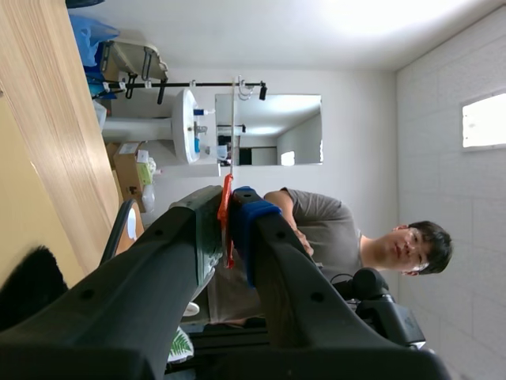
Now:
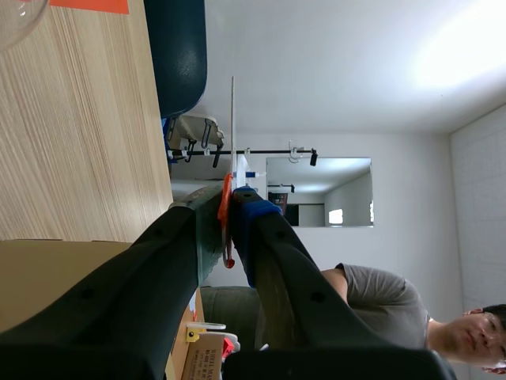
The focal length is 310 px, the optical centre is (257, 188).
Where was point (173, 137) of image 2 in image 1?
[109, 67]
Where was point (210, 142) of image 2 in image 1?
[152, 75]
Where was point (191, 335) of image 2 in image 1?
hidden
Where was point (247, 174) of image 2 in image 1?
[195, 112]
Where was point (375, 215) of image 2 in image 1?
[324, 154]
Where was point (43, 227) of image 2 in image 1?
out of view
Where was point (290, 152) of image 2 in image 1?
[238, 85]
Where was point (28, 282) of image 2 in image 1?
out of view
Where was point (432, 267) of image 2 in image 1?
[373, 201]
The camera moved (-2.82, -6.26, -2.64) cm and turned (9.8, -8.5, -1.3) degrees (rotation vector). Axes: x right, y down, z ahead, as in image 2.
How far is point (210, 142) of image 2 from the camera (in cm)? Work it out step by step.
In image 1: (152, 75)
Lens distortion: small
Without the rotation = (152, 75) rotated by (-9.8, 8.5, 1.3) degrees = (206, 133)
Disparity in y = 133 - 142 = -9 px, too small to triangulate
Depth ≈ 240.8 cm
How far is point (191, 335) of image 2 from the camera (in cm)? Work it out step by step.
In image 1: hidden, so can't triangulate
Depth ≈ 69.3 cm
